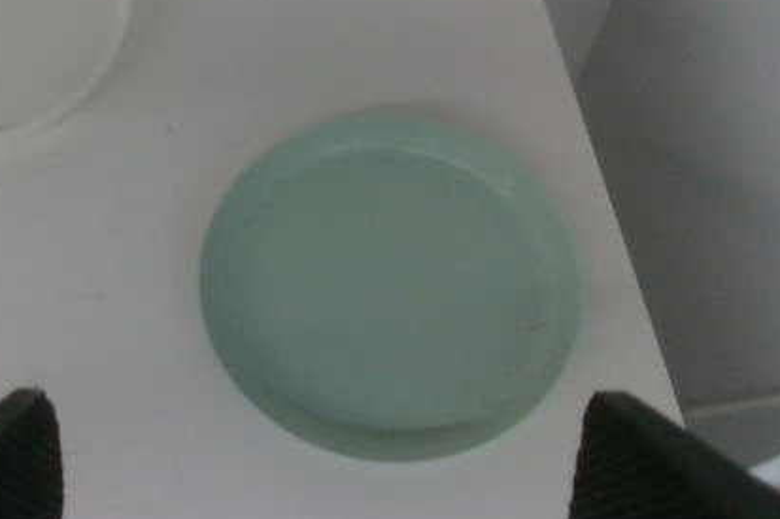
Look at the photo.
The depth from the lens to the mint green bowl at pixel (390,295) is 16.7 in.
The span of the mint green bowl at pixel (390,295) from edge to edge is 7.2 in.
